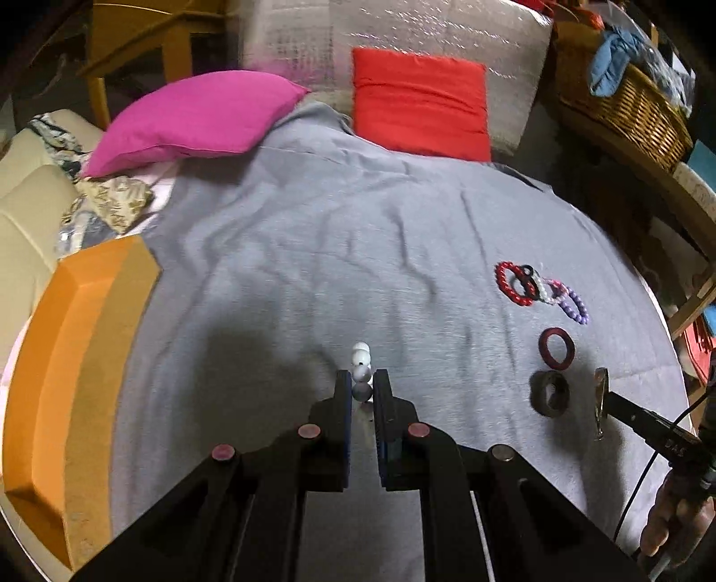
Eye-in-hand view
- sensor-to-point at (499, 295) distance: 11.0 in.
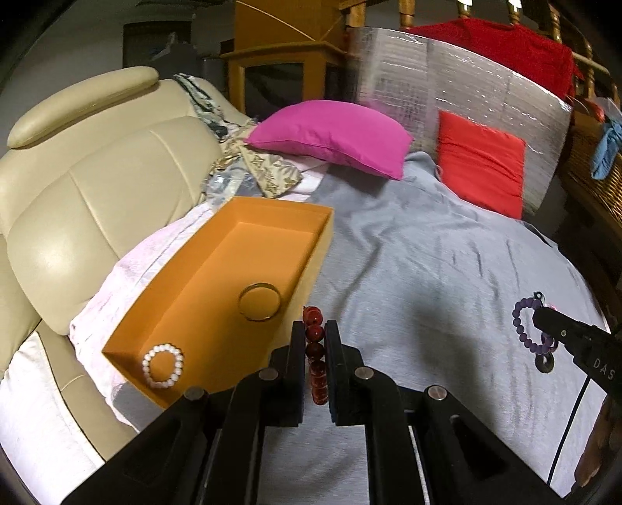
- sensor-to-point at (190, 117) distance: 22.3 in.
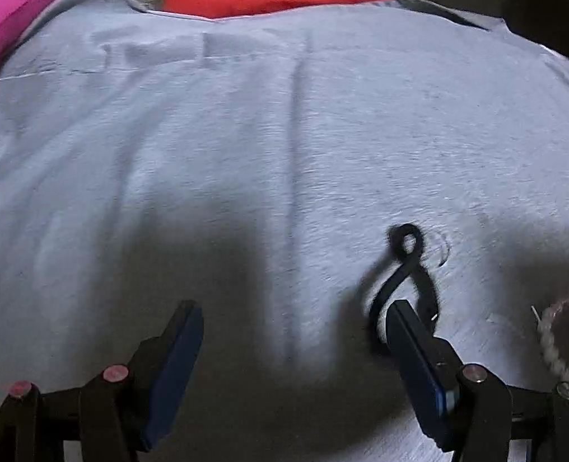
- sensor-to-point at (499, 76) distance: 10.4 in.
